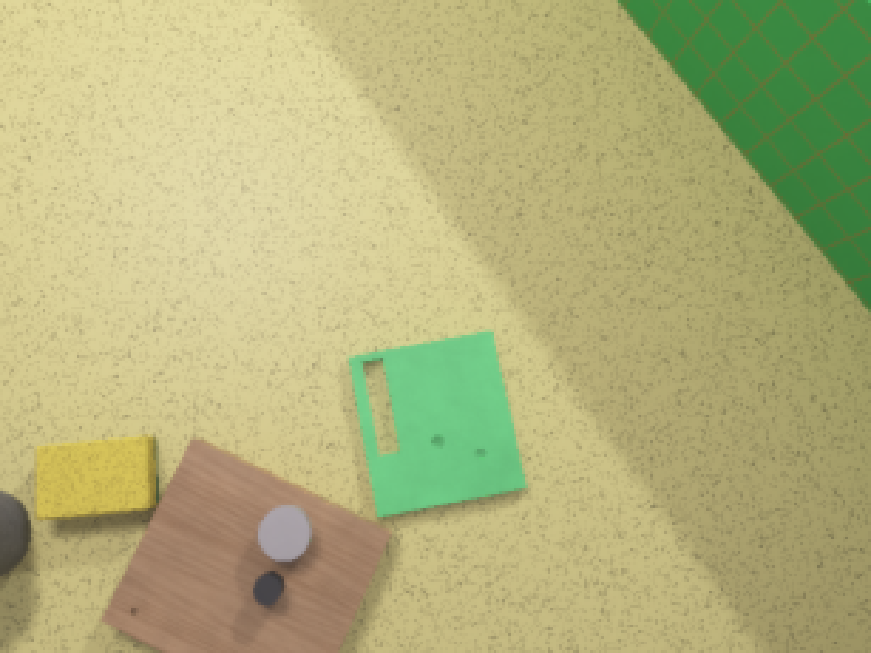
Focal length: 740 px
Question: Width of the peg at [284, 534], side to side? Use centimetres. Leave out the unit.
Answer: 4

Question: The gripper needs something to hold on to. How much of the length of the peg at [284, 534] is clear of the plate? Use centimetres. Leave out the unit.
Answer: 2

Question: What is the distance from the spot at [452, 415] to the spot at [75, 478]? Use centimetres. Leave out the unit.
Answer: 32

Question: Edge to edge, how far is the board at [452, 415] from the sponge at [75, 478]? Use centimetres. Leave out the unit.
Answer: 18

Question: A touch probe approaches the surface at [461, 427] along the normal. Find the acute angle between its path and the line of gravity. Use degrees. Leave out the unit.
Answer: 0

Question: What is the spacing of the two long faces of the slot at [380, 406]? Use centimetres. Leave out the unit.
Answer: 2

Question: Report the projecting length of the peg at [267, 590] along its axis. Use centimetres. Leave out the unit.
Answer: 2

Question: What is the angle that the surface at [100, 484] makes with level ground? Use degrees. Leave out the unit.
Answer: 0

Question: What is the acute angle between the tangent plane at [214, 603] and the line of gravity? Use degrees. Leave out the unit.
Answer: 90

